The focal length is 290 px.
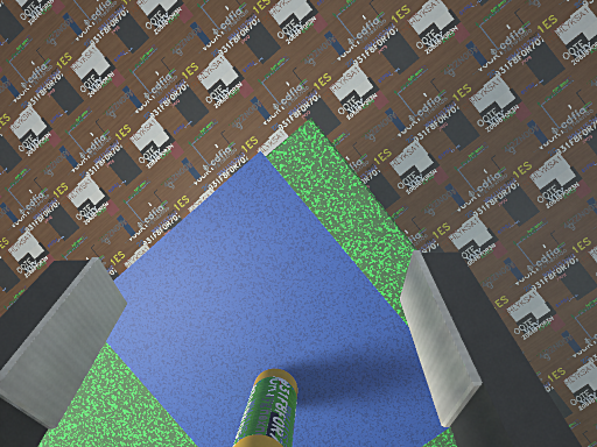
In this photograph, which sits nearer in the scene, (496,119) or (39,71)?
(496,119)

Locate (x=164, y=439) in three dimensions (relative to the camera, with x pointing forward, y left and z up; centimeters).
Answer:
(33.5, 15.3, -24.8)

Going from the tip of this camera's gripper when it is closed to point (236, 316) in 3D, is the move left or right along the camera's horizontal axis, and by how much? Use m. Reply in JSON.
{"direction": "left", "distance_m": 0.054}

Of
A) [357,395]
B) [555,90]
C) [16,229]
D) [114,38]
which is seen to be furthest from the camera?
[16,229]

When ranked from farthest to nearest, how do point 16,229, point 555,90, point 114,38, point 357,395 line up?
point 16,229 > point 114,38 > point 555,90 > point 357,395

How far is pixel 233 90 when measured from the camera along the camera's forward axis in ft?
3.306

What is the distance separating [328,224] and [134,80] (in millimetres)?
1071

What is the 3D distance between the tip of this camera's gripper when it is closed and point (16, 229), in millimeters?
1457

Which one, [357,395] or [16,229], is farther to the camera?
[16,229]

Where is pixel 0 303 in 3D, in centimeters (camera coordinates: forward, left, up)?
(113.5, 115.7, -31.0)

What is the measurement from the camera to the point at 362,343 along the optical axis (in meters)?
0.310

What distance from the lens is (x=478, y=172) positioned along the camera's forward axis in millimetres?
979

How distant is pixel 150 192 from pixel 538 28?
4.592 ft

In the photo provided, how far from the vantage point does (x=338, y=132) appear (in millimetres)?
997

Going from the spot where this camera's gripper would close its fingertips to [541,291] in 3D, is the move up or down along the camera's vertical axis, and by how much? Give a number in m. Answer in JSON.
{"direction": "down", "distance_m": 0.216}

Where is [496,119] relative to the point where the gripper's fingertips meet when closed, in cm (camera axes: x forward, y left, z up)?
(86.6, -66.4, 36.1)

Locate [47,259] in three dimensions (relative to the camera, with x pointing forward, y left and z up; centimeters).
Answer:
(110.6, 95.2, -13.5)

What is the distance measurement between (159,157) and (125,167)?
0.132m

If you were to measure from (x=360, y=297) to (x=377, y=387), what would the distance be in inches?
3.94

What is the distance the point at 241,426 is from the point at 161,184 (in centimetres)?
97.2

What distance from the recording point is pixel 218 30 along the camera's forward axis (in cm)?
99.4

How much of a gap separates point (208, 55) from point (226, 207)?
0.925m

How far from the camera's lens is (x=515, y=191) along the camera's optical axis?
0.977m

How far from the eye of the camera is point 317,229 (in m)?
0.303

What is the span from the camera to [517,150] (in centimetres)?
96.6

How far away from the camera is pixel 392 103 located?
0.978m
